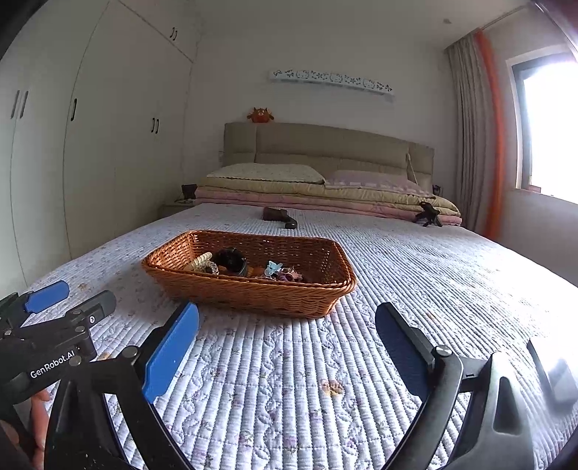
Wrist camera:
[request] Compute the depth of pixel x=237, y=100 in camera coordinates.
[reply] The camera sees pixel x=237, y=100 at a depth of 180.4 cm.
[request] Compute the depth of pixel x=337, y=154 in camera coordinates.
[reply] The camera sees pixel x=337, y=154 at a depth of 175.6 cm.
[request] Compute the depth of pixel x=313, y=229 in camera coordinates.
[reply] The camera sees pixel x=313, y=229 at a depth of 79.5 cm.
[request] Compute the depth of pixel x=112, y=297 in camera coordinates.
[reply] The camera sees pixel x=112, y=297 at a depth of 13.5 cm.
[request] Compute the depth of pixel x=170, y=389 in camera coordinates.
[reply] The camera sees pixel x=170, y=389 at a depth of 15.1 cm.
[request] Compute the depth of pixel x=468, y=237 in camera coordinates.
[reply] The camera sees pixel x=468, y=237 at a depth of 93.8 cm.
